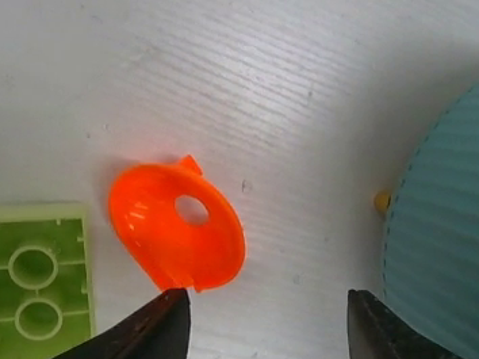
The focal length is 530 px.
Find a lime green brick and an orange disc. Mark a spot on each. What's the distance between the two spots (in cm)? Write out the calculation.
Lime green brick: at (30, 259), depth ≈ 15.4 cm
Orange disc: at (183, 248), depth ≈ 17.8 cm
Offset across the image ≈ 4.0 cm
Depth offset = 17.8 - 15.4 = 2.4 cm
Total distance = sqrt(offset across the image^2 + depth offset^2) = sqrt(4.0^2 + 2.4^2) = 4.7 cm
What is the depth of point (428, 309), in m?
0.160
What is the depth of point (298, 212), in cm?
19.8
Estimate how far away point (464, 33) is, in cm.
20.2
